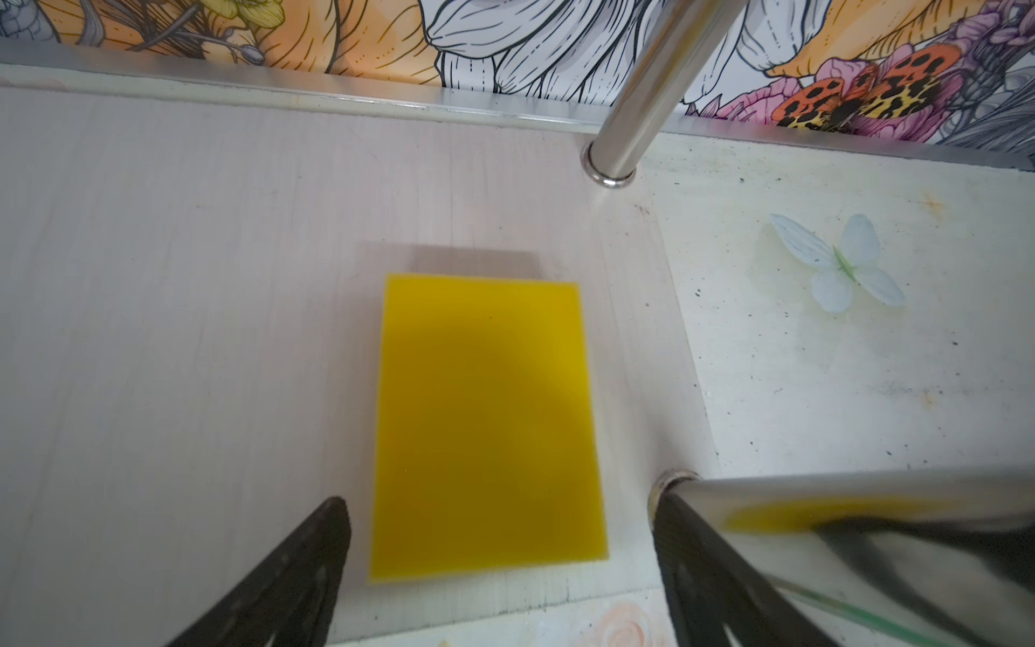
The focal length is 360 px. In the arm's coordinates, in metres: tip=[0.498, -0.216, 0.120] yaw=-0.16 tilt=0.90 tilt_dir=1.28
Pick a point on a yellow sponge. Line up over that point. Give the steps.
Yellow sponge: pixel (482, 426)
Spot straight below the gripper: (493, 518)
Error right in the picture: about -0.004 m
Error up in the picture: about 0.025 m
Picture right, in the arm's axes = (cos(yaw), sin(yaw)) = (cos(-0.16), sin(-0.16)) = (0.987, -0.159)
Picture up, in the arm's axes = (-sin(yaw), cos(yaw)) = (0.159, 0.987)
Move = error right * picture right + error up * picture up = -0.004 * (0.987, -0.159) + 0.025 * (0.159, 0.987) = (0.000, 0.025) m
New position = tip + move = (0.498, -0.216) + (0.000, 0.025) = (0.498, -0.191) m
Distance to move = sqrt(0.000^2 + 0.025^2) = 0.025 m
Lined up already (within 0.02 m)? 0.025 >= 0.02, so no
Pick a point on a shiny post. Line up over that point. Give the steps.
Shiny post: pixel (813, 498)
Spot straight below the gripper: (493, 518)
Error right in the picture: about 0.073 m
Error up in the picture: about 0.005 m
Picture right, in the arm's axes = (cos(yaw), sin(yaw)) = (cos(-0.16), sin(-0.16)) = (0.987, -0.159)
Picture up, in the arm's axes = (-sin(yaw), cos(yaw)) = (0.159, 0.987)
Move = error right * picture right + error up * picture up = 0.073 * (0.987, -0.159) + 0.005 * (0.159, 0.987) = (0.073, -0.007) m
New position = tip + move = (0.498, -0.216) + (0.073, -0.007) = (0.571, -0.223) m
Distance to move = sqrt(0.073^2 + (-0.007)^2) = 0.073 m
Lined up already (within 0.02 m)? 0.073 >= 0.02, so no
